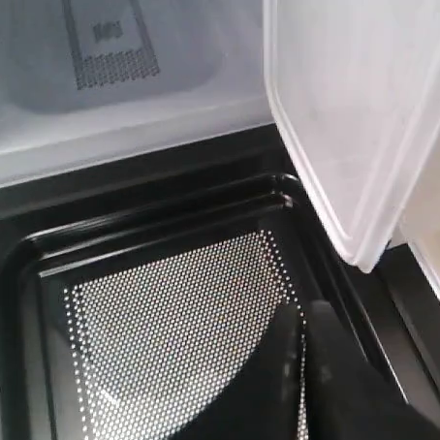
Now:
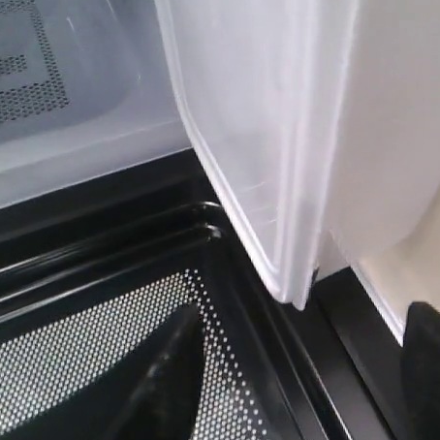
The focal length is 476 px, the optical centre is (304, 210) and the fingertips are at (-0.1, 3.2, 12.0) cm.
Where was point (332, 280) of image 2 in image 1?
[394, 252]
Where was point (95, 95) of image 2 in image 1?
[184, 66]
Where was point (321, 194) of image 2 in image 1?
[413, 176]
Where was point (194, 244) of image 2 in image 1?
[270, 209]
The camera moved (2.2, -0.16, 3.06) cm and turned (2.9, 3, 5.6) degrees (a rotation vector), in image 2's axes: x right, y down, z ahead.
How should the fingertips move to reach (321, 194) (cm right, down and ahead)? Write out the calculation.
Same point in image 1: (413, 176)
Lens distortion: small
Without the rotation = (413, 176) rotated by (-2.9, -3, -5.6) degrees = (384, 191)
Disparity in x = 384 - 321 = 63 px
Pixels from centre = 384 - 304 = 80 px
Depth = (focal length × move right - pixels from centre × move ahead) / disparity = (476 × 2.2 - 80 × 3.06) / 63 = (1047.2 - 244.8) / 63 = 802.4 / 63 = 12.7 cm
Right of the camera = (x - centre x) × depth / focal length = (321 - 304) × 12.7 / 476 = 0.5 cm
Down from the camera = (y - centre y) × depth / focal length = (194 - 210) × 12.7 / 476 = -0.4 cm
Offset = (right, down, depth) - fingertips = (0.5, -0.4, 12.7) - (-0.1, 3.2, 12.0) = (0.6, -3.6, 0.7) cm
Would the fingertips close on that exact spot? no
